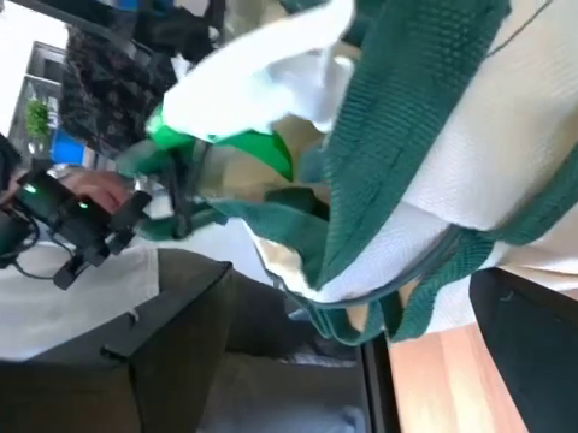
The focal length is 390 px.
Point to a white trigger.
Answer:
[257, 89]

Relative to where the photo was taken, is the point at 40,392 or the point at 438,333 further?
the point at 438,333

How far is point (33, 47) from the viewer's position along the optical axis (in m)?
4.578

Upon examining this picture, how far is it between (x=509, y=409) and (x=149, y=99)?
1682 millimetres

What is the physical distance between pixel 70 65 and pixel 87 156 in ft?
6.146

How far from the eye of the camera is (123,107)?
160.6 cm

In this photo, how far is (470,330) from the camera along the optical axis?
0.202 meters

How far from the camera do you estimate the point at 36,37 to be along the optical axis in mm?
4604

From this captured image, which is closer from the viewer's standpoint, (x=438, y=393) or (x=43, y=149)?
(x=438, y=393)

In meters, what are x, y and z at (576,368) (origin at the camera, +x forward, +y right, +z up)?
(0.066, 0.051, -0.027)

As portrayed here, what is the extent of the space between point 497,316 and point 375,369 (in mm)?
187

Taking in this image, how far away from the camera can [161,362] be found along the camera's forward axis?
0.227 ft

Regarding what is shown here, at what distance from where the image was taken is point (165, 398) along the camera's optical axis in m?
0.072

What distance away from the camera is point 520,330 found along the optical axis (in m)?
0.081

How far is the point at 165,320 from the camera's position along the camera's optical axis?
0.072 m

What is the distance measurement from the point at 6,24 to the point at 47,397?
230.34 inches

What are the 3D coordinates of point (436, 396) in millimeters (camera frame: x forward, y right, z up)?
(215, 84, -102)

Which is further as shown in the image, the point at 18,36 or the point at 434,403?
the point at 18,36
